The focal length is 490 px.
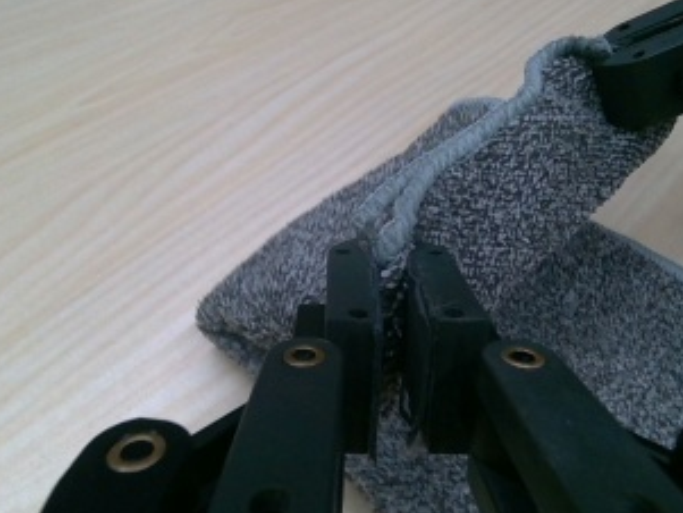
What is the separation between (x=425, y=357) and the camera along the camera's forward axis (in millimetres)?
79

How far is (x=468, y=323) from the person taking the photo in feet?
0.25

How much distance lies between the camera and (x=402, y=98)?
0.26m

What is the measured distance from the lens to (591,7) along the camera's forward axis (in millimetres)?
321

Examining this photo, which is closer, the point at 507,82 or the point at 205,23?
the point at 507,82

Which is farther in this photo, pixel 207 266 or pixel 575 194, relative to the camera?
pixel 207 266

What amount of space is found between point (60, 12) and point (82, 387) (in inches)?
10.45

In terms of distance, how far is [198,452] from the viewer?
0.06 m

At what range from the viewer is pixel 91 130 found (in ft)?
0.81

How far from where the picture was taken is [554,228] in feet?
0.41

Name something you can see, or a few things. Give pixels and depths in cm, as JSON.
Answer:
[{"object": "towel", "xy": [495, 198], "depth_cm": 11.2}]

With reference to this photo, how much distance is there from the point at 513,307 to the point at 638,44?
0.10m

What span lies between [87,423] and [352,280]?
122 millimetres

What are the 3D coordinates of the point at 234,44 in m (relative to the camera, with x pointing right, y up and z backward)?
(-0.063, 0.126, -0.293)

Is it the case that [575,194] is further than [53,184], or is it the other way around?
[53,184]

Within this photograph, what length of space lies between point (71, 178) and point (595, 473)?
0.787 ft

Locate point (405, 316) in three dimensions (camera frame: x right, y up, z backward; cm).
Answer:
(1.2, -1.2, -9.5)

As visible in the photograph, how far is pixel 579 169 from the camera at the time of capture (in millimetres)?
139
